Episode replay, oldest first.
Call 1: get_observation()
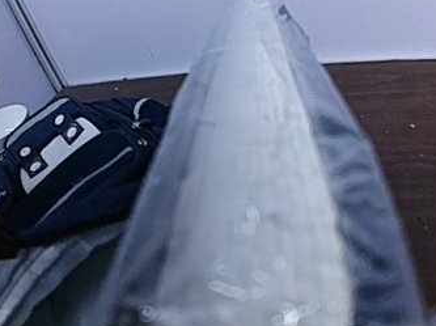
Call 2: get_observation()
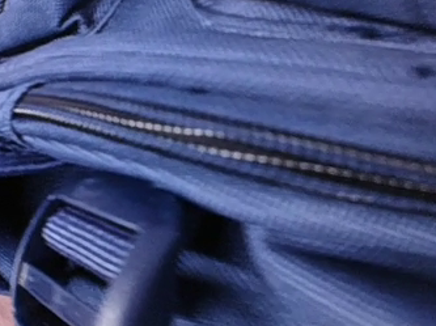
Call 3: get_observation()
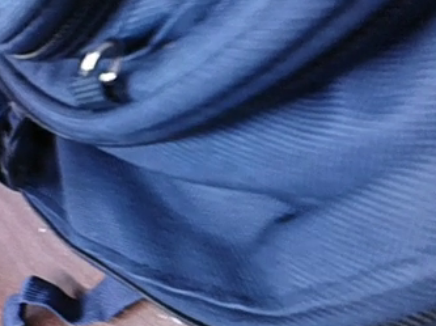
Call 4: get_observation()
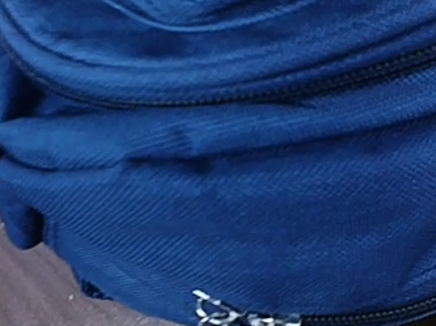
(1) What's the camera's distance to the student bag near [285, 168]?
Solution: 8.1 centimetres.
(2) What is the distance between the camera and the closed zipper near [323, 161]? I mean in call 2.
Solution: 5.2 centimetres.
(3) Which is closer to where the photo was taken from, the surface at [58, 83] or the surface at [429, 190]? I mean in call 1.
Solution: The surface at [429, 190].
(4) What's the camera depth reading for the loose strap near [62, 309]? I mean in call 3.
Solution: 20.3 centimetres.
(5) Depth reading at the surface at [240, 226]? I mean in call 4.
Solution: 8.6 centimetres.
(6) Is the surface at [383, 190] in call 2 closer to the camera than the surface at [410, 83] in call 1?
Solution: Yes.
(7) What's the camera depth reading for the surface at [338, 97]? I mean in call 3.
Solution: 7.7 centimetres.
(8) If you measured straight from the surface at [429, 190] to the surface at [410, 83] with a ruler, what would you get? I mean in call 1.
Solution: 21.0 centimetres.
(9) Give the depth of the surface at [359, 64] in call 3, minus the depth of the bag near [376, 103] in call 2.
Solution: 2.5 centimetres.
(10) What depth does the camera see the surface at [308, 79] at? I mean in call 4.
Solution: 7.3 centimetres.
